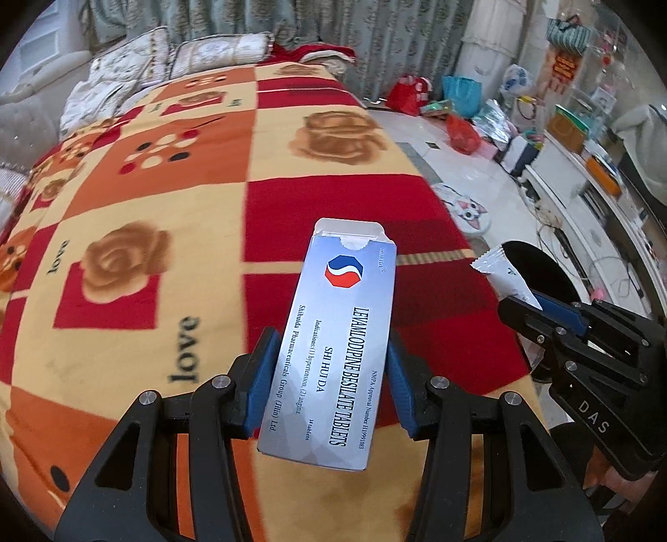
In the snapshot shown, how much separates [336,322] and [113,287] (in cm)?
23.0

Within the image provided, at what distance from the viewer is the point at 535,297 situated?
4.94 inches

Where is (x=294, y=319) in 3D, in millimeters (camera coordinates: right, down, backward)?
(-16, 20, -112)

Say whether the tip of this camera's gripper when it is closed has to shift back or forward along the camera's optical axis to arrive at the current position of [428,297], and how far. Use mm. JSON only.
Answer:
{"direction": "forward", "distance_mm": 82}

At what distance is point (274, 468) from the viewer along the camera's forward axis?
12.7cm

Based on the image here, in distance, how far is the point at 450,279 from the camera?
0.741 ft

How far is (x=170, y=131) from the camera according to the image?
14.43 inches

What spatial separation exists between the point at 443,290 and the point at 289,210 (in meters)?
0.169

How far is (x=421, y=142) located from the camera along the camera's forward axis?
4.750 feet

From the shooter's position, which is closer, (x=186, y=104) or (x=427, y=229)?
(x=427, y=229)

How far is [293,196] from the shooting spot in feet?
0.882

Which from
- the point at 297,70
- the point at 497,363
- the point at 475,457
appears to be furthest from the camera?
the point at 297,70

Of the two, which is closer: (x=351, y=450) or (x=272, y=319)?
(x=351, y=450)

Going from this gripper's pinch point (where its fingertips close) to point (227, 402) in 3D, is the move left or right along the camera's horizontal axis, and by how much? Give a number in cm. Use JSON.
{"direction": "left", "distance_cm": 3.3}

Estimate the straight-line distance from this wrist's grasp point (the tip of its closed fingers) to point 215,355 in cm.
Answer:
9.5

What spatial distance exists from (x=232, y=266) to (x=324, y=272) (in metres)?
0.120

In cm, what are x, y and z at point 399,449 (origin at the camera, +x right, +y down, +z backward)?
(4.8, 12.1, -14.1)

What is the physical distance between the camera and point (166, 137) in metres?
0.351

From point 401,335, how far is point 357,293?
0.094 m

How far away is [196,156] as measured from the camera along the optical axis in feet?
1.023

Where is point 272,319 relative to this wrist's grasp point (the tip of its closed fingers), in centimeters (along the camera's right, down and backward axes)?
(-4.3, 0.0, -5.8)

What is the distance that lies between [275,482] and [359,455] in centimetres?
8.9

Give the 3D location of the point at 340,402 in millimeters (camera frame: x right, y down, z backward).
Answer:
(4, 51, -92)

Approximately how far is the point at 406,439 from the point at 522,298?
12.2cm

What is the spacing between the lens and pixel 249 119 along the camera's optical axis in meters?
0.386

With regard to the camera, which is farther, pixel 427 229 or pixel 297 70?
pixel 297 70

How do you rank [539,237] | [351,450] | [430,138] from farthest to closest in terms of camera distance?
[430,138] > [539,237] > [351,450]
